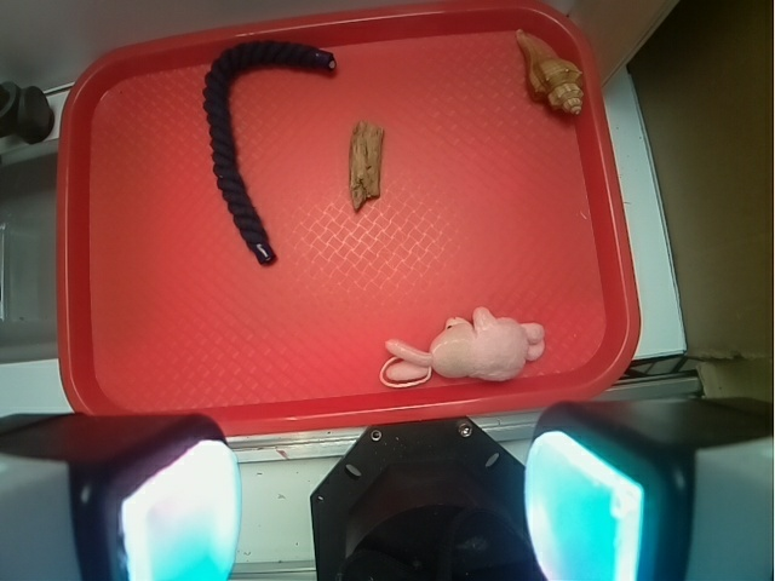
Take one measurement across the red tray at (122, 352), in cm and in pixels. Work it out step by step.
Real span ≈ 40.7 cm
Opposite edges: (59, 249), (618, 193)
Apparent span = √((618 − 59)² + (249 − 193)²) = 562 px
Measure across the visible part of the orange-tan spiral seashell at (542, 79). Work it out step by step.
Real span ≈ 3.1 cm
Opposite edges: (531, 95), (559, 57)
Apparent span = √((559 − 531)² + (95 − 57)²) = 47 px
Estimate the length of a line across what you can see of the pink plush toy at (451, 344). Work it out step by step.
Real span ≈ 10.7 cm
Opposite edges: (386, 345), (543, 343)
Apparent span = √((543 − 386)² + (345 − 343)²) = 157 px
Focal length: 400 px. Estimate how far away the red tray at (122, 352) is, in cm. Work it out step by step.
Depth = focal length × real span ÷ apparent span = 400 × 40.7 ÷ 562 = 29.0 cm
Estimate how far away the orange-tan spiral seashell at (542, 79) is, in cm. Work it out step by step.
Depth = focal length × real span ÷ apparent span = 400 × 3.1 ÷ 47 = 26.4 cm
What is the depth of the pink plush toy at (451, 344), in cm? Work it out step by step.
Depth = focal length × real span ÷ apparent span = 400 × 10.7 ÷ 157 = 27.3 cm
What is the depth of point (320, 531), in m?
0.251
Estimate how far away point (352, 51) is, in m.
0.303
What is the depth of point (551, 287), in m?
0.283
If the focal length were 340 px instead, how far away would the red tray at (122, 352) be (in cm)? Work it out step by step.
Depth = focal length × real span ÷ apparent span = 340 × 40.7 ÷ 562 = 24.6 cm
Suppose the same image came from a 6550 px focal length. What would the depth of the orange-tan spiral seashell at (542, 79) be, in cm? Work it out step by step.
Depth = focal length × real span ÷ apparent span = 6550 × 3.1 ÷ 47 = 432.0 cm
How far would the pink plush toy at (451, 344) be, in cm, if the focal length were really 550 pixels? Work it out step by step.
Depth = focal length × real span ÷ apparent span = 550 × 10.7 ÷ 157 = 37.5 cm
